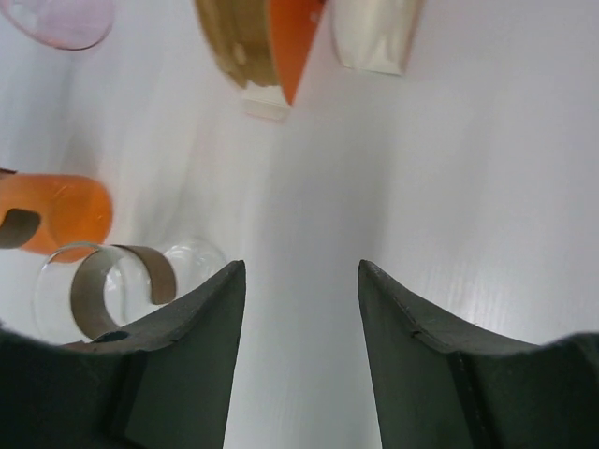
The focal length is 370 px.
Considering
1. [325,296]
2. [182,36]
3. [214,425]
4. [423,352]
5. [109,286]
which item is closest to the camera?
[423,352]

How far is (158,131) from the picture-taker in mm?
379

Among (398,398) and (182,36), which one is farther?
(182,36)

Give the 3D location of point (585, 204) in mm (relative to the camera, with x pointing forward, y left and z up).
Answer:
(275, -214, 17)

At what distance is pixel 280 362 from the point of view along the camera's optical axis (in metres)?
0.326

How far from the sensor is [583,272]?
0.272m

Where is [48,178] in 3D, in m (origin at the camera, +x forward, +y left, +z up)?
(0.337, 0.238, 0.046)

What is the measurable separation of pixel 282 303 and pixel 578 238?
0.243 metres

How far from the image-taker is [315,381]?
317 mm

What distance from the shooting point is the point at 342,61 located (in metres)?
0.327

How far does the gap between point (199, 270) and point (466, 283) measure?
23.9cm

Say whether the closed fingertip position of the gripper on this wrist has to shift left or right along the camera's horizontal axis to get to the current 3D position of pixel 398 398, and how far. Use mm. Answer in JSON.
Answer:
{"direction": "right", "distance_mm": 24}

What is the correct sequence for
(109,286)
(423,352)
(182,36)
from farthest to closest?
(182,36) → (109,286) → (423,352)

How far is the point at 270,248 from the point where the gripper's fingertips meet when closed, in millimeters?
190

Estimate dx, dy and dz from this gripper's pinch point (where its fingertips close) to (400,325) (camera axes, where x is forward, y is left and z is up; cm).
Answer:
(-6.6, -2.3, -0.6)

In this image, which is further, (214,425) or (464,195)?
(464,195)

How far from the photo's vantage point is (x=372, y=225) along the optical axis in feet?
1.035

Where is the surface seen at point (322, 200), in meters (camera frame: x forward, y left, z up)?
(0.329, -0.017, 0.024)

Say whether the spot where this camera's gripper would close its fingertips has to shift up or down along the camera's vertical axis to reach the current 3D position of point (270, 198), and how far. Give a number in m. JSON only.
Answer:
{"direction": "up", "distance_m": 0.043}

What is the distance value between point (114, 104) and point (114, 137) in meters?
0.038

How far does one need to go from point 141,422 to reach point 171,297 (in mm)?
221

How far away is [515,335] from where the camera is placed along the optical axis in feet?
0.919

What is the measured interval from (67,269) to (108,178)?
7.94 inches

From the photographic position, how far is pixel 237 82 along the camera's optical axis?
0.341 metres

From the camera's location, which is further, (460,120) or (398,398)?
(460,120)

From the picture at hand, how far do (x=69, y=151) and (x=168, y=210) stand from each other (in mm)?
149

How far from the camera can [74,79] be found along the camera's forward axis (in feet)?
1.358
